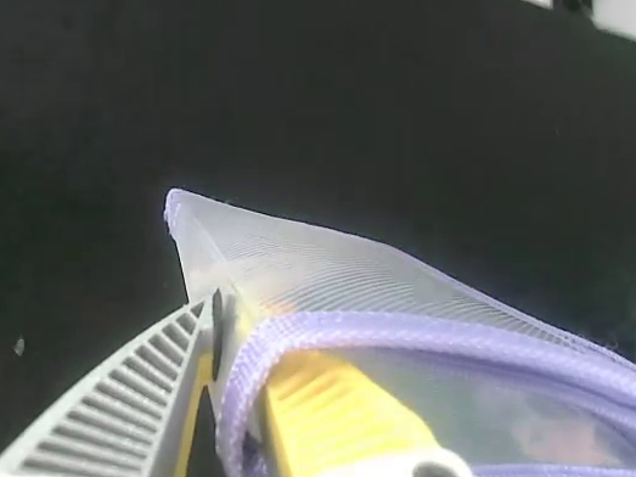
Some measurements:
[request] I want the one farther from the camera, the spot at pixel column 401, row 66 or the spot at pixel column 99, row 80.
[reply] It would be the spot at pixel column 401, row 66.
[request] Is the spot at pixel column 592, row 250 in front of the spot at pixel column 158, row 265, as seen from the camera? Return a boolean.
[reply] False
[request] How far is the spot at pixel column 487, row 40 from where the picture was taken in mm?
[reply] Maybe 395 mm.
[request] I'm checking: the spot at pixel column 54, row 55 further than 400 mm from the camera? Return a boolean.
[reply] False
[request] How much distance lies between the spot at pixel column 629, row 172 and the spot at pixel column 99, row 80, point to point in mm?
[reply] Just about 364 mm.
